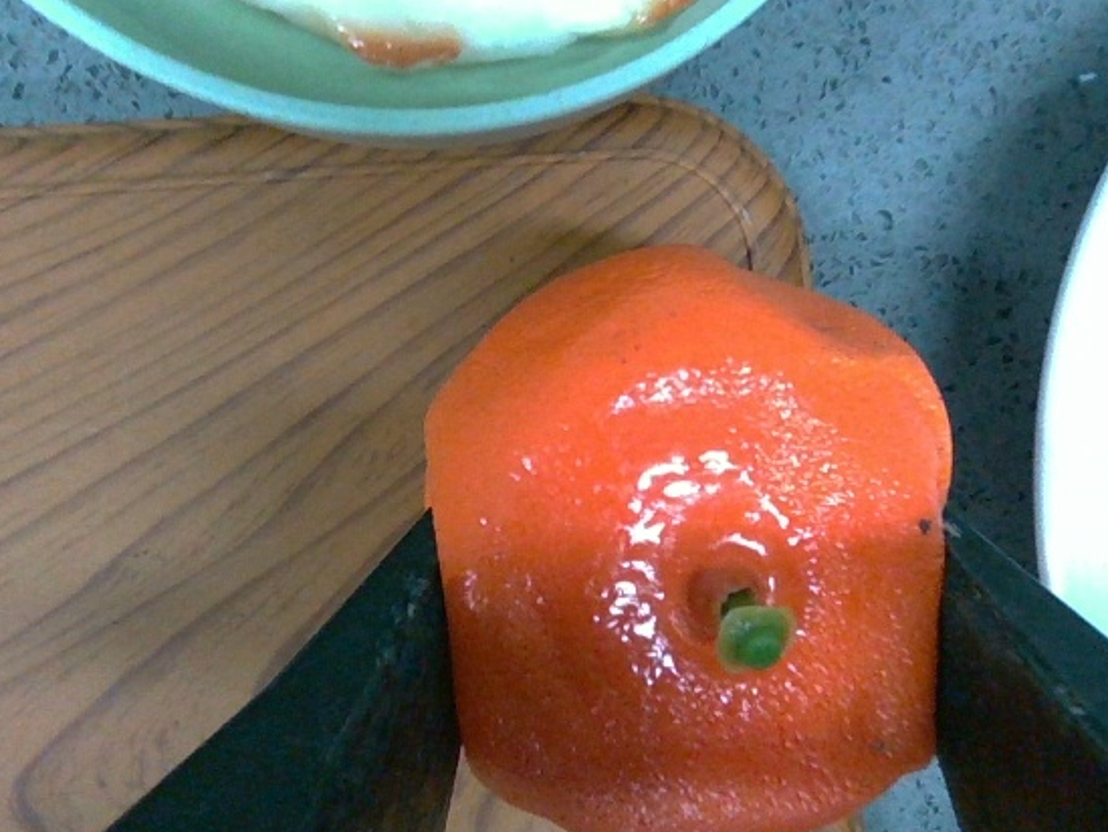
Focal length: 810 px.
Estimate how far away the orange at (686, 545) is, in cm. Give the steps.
Physical size ≈ 5.2 cm
Opposite edges: (440, 545), (941, 545)
Apparent size = 941 - 440 = 501 px
Depth = focal length · physical size / apparent size = 810 · 5.2 / 501 = 8.4 cm
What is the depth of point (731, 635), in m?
0.074
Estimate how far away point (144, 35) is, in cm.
9.5
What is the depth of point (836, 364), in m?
0.081
